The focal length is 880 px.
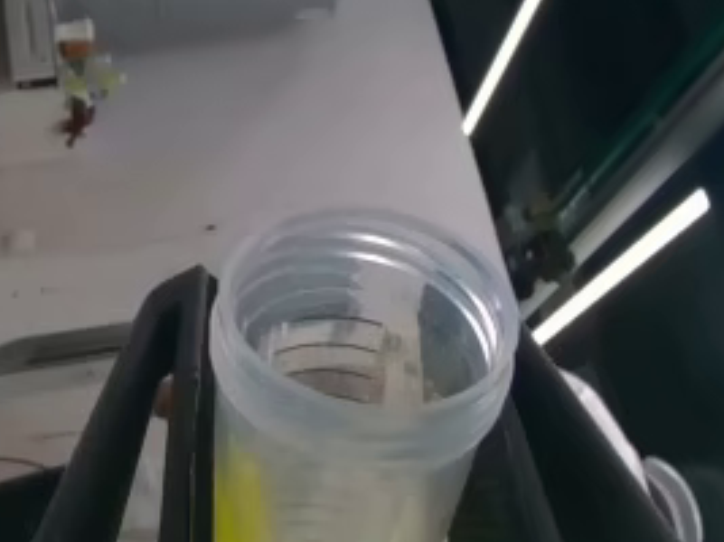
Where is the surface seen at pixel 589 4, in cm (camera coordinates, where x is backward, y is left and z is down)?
(-449.1, -106.9, -126.9)

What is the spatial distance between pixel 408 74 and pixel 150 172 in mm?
1161

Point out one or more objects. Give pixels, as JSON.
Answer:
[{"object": "tube", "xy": [348, 497]}]

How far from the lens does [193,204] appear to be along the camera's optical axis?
3.454 metres

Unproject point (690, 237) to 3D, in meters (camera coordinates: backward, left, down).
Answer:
(-4.359, -1.516, -0.148)

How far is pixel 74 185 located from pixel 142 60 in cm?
60.7

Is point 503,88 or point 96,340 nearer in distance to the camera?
point 96,340

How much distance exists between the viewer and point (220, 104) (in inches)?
141.90

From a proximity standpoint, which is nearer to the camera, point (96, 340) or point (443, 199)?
point (96, 340)

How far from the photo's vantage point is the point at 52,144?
3322 millimetres

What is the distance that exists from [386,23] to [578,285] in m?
1.921

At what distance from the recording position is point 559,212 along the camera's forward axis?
15.767ft

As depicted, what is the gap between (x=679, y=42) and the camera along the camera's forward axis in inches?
158.27

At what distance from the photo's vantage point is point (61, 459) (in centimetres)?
301.0

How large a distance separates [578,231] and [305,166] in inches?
69.60

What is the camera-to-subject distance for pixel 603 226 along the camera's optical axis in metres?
4.677

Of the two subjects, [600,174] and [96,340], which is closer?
[96,340]

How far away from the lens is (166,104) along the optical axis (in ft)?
11.705
